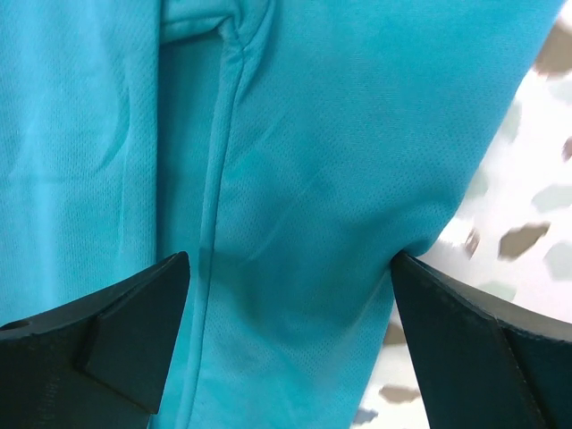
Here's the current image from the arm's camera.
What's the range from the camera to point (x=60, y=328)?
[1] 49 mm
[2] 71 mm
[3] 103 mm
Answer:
[2]
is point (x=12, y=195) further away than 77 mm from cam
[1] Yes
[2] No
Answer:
[1]
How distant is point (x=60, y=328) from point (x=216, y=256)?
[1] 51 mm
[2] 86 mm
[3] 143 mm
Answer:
[2]
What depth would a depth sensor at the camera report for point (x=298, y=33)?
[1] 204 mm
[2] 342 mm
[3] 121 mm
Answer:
[3]
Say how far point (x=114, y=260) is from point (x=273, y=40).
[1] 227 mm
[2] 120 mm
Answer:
[2]
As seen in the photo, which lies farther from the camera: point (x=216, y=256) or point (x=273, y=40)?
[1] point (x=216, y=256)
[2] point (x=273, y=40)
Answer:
[1]
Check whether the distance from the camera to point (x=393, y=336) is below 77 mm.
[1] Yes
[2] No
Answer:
[2]
